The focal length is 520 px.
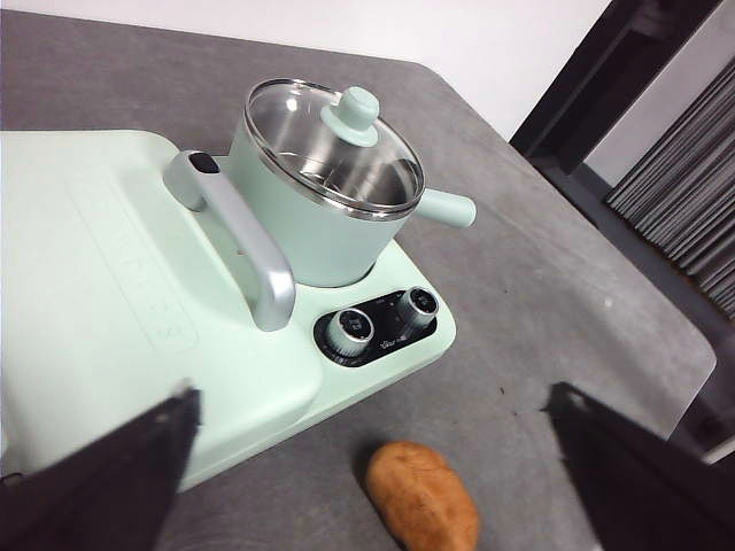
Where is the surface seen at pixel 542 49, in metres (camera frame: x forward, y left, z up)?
(1.365, -0.433, 0.590)

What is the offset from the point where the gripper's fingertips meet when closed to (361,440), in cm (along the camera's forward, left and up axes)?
(29.6, 1.3, -10.2)

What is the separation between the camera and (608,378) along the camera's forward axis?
0.645 meters

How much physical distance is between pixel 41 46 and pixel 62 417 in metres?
0.489

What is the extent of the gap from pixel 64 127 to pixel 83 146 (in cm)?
16.2

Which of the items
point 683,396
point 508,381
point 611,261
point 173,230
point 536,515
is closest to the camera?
point 173,230

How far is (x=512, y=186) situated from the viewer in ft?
2.974

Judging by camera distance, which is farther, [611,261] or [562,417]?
[611,261]

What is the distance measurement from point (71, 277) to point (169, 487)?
229 millimetres

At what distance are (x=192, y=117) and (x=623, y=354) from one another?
61.9 centimetres

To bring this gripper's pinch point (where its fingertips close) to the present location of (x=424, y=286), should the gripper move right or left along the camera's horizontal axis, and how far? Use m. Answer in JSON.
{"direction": "right", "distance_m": 0.045}

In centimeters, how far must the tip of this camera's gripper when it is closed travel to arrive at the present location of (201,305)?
22.4

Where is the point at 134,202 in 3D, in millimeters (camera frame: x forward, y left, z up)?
(351, 162, 49)

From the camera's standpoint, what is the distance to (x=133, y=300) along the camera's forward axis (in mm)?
302

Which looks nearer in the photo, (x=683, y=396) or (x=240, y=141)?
(x=240, y=141)

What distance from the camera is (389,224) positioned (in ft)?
1.323

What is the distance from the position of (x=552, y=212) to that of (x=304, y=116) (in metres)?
0.577

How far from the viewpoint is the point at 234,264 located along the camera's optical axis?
349mm

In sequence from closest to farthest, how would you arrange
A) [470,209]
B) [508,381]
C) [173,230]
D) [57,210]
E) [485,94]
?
1. [57,210]
2. [173,230]
3. [470,209]
4. [508,381]
5. [485,94]

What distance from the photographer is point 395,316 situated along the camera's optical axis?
1.458 ft

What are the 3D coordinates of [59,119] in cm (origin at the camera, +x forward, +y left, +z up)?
(49.5, 30.0, 14.8)

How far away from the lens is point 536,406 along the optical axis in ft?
1.795

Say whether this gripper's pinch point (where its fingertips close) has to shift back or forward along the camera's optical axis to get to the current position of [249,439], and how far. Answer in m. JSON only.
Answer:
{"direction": "forward", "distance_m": 0.174}

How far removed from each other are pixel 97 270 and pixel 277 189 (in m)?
0.125

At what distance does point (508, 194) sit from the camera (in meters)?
0.874

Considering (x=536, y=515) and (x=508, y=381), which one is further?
(x=508, y=381)

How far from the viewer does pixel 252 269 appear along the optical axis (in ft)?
1.046
